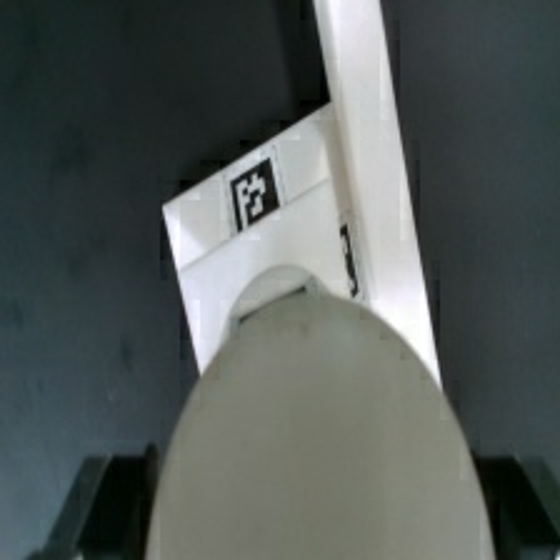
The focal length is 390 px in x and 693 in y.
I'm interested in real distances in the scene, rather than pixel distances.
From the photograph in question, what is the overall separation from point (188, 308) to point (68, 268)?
0.306 ft

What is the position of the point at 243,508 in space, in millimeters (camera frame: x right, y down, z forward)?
(-7, 22, 66)

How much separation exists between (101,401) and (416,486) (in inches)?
7.01

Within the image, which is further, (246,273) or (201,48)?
(201,48)

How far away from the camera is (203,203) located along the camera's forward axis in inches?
7.27

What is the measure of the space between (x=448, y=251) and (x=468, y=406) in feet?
0.159

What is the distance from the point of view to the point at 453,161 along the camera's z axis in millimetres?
197

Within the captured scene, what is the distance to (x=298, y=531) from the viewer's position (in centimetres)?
6.6

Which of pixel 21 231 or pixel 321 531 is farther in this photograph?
pixel 21 231

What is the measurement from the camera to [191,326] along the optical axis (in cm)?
13.9

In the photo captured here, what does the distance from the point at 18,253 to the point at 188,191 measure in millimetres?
87

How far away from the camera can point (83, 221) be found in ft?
0.635

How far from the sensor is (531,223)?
0.201 m

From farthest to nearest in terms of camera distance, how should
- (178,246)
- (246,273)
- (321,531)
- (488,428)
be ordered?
(488,428) > (178,246) > (246,273) > (321,531)

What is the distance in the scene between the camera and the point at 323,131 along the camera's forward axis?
183 millimetres

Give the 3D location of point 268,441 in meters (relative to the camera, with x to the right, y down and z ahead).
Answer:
(-0.003, 0.016, 0.069)

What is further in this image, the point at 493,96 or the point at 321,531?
the point at 493,96

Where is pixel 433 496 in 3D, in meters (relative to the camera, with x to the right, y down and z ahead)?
(0.025, 0.021, 0.067)

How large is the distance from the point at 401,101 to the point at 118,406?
0.544 feet

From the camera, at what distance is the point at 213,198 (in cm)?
18.4

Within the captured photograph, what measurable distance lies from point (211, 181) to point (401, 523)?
140mm

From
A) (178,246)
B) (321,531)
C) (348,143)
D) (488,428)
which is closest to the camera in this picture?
(321,531)

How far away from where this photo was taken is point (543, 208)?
7.91 inches
